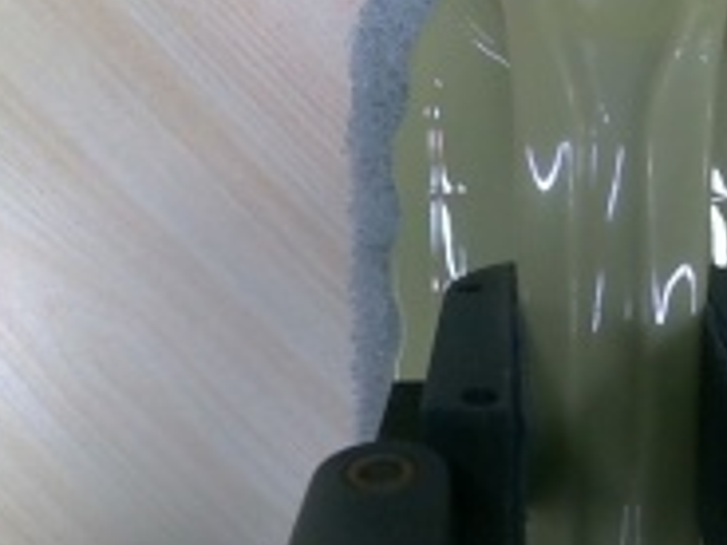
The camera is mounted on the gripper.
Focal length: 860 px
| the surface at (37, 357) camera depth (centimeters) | 24.0 |
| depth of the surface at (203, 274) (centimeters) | 22.8 |
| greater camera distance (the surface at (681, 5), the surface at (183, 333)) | surface at (183, 333) |
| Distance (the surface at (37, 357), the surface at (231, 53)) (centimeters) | 9.3 |
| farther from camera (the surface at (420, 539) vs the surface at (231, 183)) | surface at (231, 183) |
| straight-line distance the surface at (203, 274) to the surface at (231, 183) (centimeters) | 2.4 |
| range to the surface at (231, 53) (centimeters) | 22.0 |
